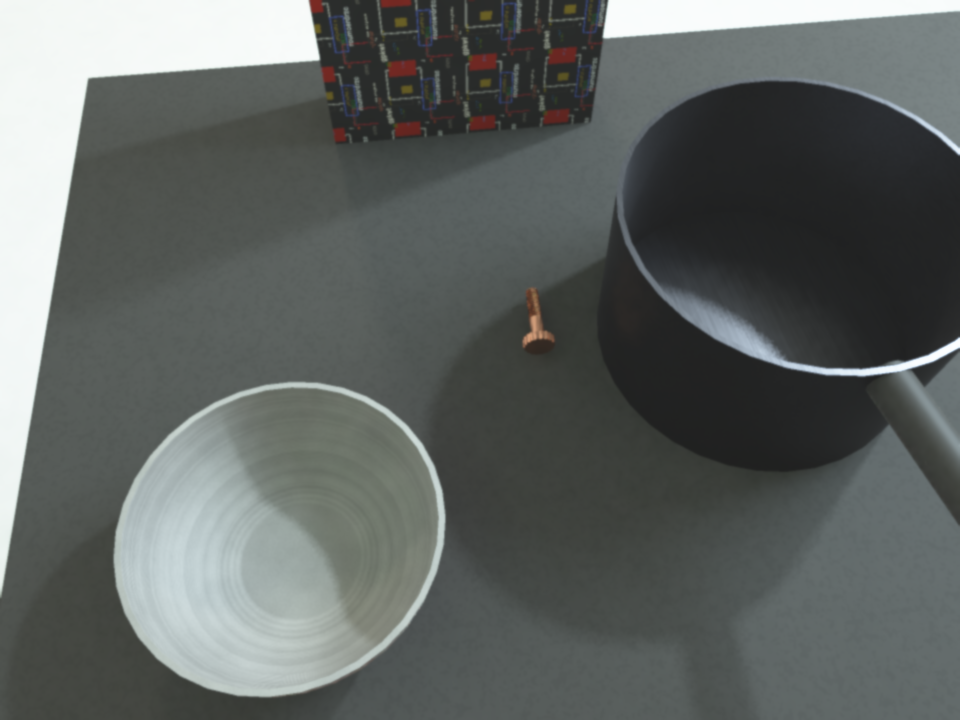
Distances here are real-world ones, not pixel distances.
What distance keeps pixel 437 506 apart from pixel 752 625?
0.18m

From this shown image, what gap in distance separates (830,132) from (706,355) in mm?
195

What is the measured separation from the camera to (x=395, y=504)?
47.3cm

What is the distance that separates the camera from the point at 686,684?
1.447ft

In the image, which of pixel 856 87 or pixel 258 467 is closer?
pixel 258 467

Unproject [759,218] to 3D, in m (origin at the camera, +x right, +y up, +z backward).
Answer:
(0.190, 0.096, -0.594)

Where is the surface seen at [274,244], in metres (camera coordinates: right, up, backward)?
(-0.138, 0.078, -0.587)

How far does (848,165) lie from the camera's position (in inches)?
21.10

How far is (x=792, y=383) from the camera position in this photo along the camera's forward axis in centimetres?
41.4

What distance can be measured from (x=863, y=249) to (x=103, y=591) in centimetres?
50.0

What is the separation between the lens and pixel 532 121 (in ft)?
2.09

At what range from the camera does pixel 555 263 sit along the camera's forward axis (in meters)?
0.58

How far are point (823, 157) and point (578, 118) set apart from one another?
18.0cm

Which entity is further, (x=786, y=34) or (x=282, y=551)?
(x=786, y=34)

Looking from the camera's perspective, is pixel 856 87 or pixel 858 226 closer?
pixel 858 226

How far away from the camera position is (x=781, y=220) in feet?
1.95

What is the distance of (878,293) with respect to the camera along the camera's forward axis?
1.843 feet
